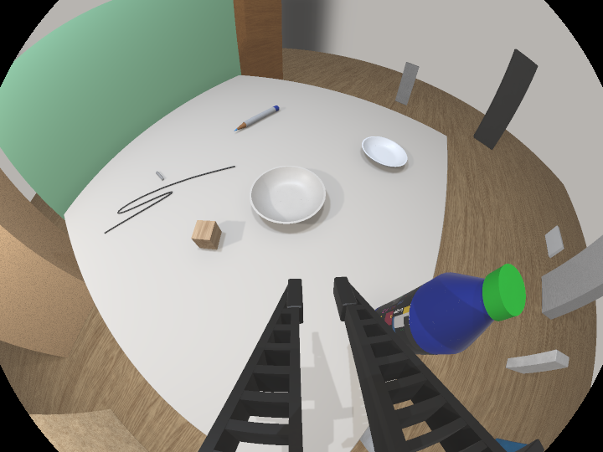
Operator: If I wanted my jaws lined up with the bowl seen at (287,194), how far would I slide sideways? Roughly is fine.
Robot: 1 in to the left.
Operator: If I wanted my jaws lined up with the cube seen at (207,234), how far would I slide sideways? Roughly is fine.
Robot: 5 in to the left.
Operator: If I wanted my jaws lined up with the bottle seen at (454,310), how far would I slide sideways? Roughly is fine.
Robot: 3 in to the right.
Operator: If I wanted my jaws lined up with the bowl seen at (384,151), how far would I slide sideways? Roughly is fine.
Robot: 7 in to the right.
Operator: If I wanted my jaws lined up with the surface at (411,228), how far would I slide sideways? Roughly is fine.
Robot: 7 in to the right.
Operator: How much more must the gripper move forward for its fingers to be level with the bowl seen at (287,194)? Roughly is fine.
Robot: About 9 in.
